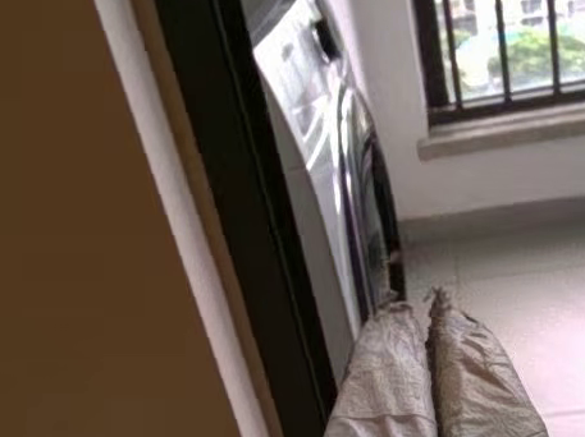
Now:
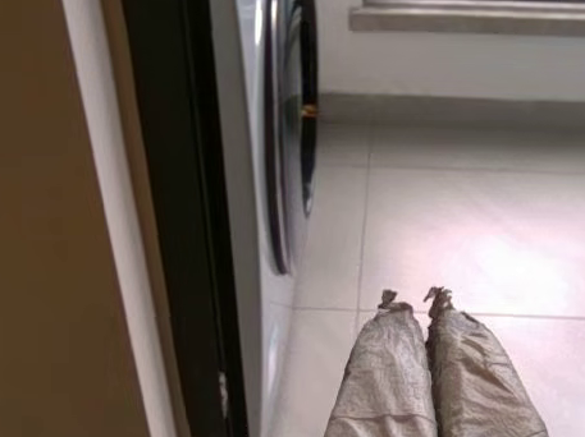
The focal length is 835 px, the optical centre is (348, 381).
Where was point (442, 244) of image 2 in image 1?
[539, 346]
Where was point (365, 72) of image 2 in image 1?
[440, 195]
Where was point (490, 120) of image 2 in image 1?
[567, 216]
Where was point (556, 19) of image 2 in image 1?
out of view
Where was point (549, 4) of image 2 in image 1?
out of view
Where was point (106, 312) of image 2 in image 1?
out of view
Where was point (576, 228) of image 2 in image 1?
out of view
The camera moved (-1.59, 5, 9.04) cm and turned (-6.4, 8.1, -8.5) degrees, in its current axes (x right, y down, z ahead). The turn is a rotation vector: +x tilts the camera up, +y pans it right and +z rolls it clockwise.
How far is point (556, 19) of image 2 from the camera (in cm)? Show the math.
In image 1: out of view, so can't triangulate
Estimated depth ~ 190.3 cm
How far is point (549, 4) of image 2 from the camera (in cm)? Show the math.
In image 1: out of view, so can't triangulate
Estimated depth ~ 193.8 cm
